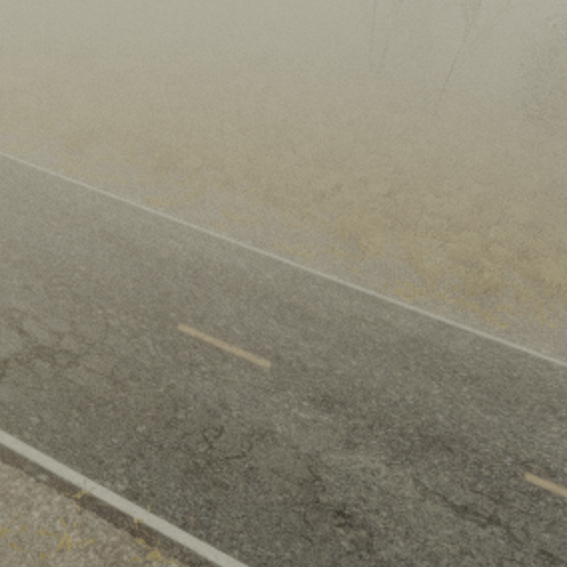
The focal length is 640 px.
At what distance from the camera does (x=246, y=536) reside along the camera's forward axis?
329 inches

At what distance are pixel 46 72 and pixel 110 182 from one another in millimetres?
7808

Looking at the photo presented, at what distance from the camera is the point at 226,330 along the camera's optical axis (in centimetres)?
1156

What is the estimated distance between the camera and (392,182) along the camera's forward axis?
18653 millimetres

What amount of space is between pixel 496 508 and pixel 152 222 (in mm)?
8671

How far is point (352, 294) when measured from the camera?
13.7 meters

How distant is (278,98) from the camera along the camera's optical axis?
2280 centimetres

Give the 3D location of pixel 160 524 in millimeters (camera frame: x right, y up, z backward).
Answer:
(-1625, -3115, -8152)

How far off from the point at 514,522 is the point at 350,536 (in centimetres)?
244

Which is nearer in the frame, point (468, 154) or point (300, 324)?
point (300, 324)

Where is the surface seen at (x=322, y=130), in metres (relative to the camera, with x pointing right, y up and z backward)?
(1.09, 5.00, -21.45)

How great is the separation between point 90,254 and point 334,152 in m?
9.72

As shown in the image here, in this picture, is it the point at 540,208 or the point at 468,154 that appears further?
the point at 468,154

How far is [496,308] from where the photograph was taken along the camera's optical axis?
1480 cm

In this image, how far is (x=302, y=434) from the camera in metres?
9.98

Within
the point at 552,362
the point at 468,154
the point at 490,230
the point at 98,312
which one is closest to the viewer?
the point at 98,312

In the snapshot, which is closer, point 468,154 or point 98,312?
point 98,312

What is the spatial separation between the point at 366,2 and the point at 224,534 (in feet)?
85.7

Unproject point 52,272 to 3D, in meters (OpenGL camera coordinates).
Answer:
(-4.45, 0.21, -11.67)

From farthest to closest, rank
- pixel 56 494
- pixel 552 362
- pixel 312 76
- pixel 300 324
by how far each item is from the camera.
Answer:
pixel 312 76, pixel 552 362, pixel 300 324, pixel 56 494

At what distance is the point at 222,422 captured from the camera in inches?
384

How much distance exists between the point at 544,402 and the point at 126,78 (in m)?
16.8

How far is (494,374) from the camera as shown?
12.5 meters
